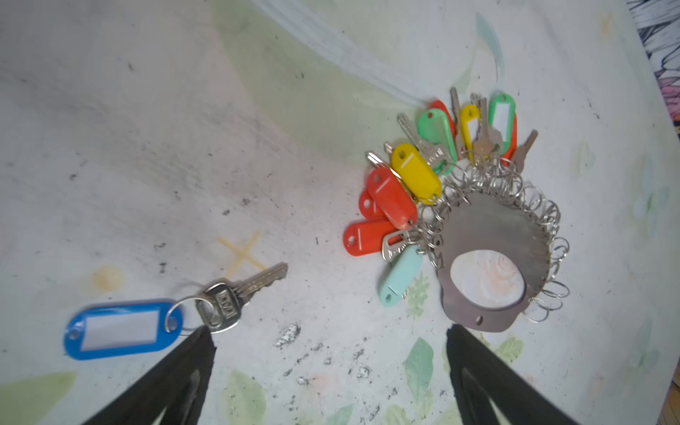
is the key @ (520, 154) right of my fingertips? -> yes
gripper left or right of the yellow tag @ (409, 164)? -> left
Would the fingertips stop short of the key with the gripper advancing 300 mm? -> no
